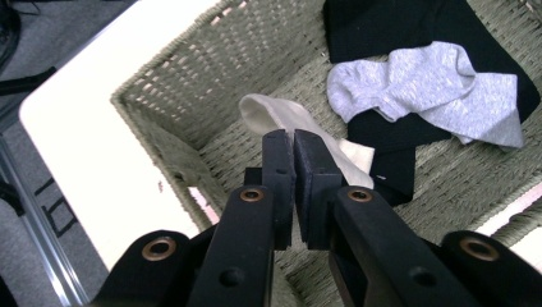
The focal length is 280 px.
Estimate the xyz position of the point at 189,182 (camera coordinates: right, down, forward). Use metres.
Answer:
(-0.068, 0.024, 0.231)

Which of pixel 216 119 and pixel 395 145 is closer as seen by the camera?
pixel 395 145

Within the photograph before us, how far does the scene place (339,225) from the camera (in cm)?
7.5

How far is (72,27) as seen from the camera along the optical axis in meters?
1.153

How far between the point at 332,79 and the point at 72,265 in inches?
46.37

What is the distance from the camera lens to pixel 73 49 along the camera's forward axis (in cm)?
113.9

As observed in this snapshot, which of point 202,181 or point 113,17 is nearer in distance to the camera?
point 202,181

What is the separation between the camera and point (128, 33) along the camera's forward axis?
1.191ft

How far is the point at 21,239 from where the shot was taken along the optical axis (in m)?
1.053

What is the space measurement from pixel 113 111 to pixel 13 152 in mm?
1126

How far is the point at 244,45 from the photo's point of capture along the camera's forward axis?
279mm

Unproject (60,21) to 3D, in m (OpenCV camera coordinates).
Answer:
(-0.891, -0.562, 1.166)

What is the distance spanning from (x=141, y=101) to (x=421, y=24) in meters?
0.294

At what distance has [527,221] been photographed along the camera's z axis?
0.169 m

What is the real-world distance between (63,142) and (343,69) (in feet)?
1.185

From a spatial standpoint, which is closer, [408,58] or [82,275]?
[408,58]

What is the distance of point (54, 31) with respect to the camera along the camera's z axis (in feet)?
3.817
